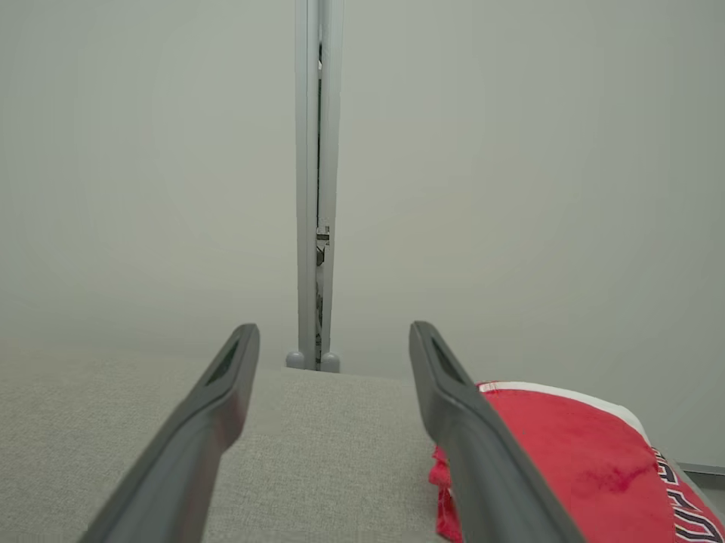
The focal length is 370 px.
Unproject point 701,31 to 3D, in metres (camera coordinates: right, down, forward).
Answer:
(0.452, -0.321, 0.507)

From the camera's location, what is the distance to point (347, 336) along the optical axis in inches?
27.69

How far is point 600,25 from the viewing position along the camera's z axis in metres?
0.52

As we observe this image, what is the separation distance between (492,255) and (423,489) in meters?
0.43

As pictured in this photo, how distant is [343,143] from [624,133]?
0.40 m

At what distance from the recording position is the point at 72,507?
0.769ft

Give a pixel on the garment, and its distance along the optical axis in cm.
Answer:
(571,459), 25.1 cm

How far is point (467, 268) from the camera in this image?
64.0 cm

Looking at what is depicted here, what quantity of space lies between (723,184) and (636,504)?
0.54 m

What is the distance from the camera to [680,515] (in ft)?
0.88

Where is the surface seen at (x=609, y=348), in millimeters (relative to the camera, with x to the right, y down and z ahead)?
(413, 129, 659)

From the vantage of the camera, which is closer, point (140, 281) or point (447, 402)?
point (447, 402)

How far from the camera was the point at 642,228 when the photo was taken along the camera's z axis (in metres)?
0.59

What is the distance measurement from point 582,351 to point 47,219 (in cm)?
99.6

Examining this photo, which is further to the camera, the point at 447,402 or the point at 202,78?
the point at 202,78

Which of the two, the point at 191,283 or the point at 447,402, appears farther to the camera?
the point at 191,283

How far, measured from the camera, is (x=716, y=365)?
650 millimetres

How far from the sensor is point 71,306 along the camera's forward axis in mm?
699
